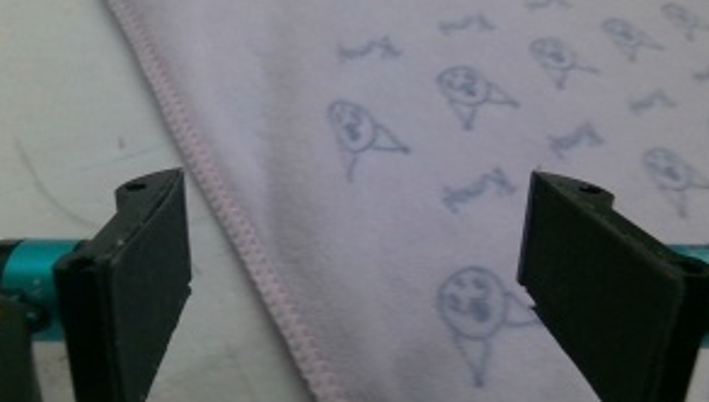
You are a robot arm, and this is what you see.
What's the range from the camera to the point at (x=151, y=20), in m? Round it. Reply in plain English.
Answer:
In this image, the depth of the point at (x=151, y=20) is roughly 0.16m.
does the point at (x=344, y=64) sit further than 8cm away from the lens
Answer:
Yep.
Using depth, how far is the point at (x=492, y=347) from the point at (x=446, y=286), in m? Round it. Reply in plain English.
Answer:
A straight line from the point at (x=492, y=347) to the point at (x=446, y=286) would be 0.02m long.
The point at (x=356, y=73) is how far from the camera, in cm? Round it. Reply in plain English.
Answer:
The point at (x=356, y=73) lies at roughly 18cm from the camera.
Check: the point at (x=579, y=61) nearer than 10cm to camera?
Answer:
Nope.
